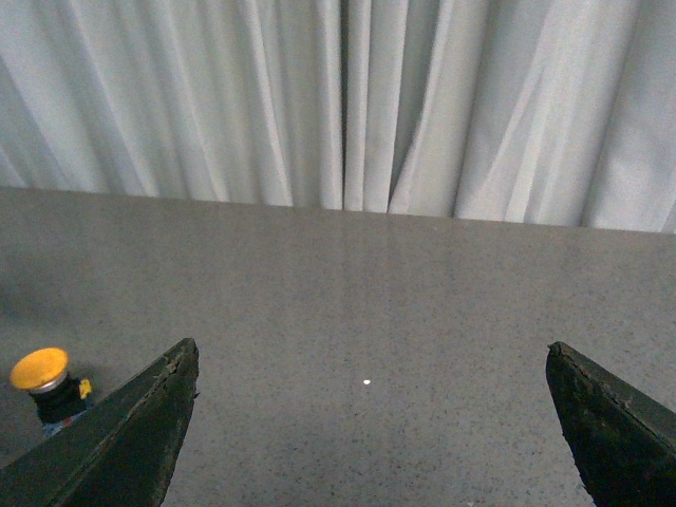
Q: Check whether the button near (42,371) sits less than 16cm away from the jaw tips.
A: No
